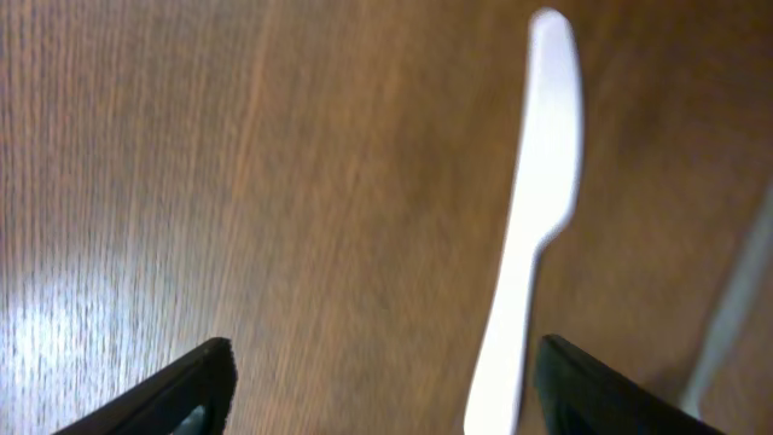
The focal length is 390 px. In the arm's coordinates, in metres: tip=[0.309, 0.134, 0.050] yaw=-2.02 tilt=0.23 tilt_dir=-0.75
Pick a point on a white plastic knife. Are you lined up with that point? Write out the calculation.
White plastic knife: pixel (544, 198)
Spot straight below the gripper: (374, 268)
Offset right in the picture ≈ 0.065 m
Offset up in the picture ≈ 0.028 m
Picture right, in the arm's axes = (cos(yaw), sin(yaw)) = (cos(-2.02), sin(-2.02)) = (-0.434, -0.901)
Picture up, in the arm's axes = (-sin(yaw), cos(yaw)) = (0.901, -0.434)
Move = offset right × picture right + offset up × picture up = 0.065 × (-0.434, -0.901) + 0.028 × (0.901, -0.434) = (-0.003, -0.071) m
Target = tip + move = (0.309, 0.134) + (-0.003, -0.071) = (0.306, 0.063) m
Length of the move = √((-0.003)² + (-0.071)²) = 0.071 m
Lined up (within 0.02 m)? 0.071 ≥ 0.02, so no
